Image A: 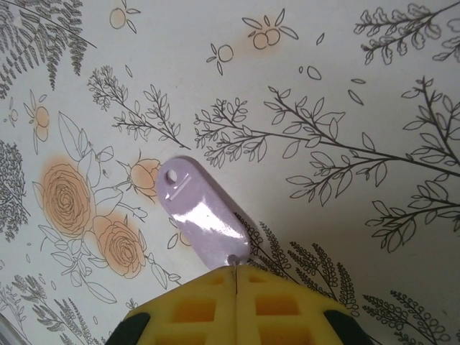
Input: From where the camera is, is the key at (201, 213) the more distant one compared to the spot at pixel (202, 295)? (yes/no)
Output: Yes
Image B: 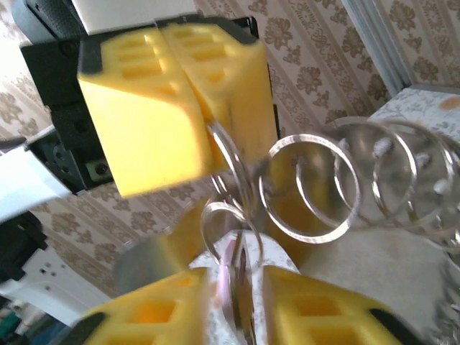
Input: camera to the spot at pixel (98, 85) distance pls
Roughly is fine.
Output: 64 millimeters
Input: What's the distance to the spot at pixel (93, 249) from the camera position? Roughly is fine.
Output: 763 millimeters
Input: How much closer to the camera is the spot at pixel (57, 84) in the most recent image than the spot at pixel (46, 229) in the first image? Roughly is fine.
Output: 42 millimeters
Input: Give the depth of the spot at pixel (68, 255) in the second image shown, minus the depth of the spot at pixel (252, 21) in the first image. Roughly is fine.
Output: 669 millimeters
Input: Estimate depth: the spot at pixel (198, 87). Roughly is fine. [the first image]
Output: 100 millimeters
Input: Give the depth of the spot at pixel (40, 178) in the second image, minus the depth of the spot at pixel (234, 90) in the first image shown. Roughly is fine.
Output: 140 millimeters
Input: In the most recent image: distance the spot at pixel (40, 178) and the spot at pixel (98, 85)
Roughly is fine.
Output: 216 millimeters
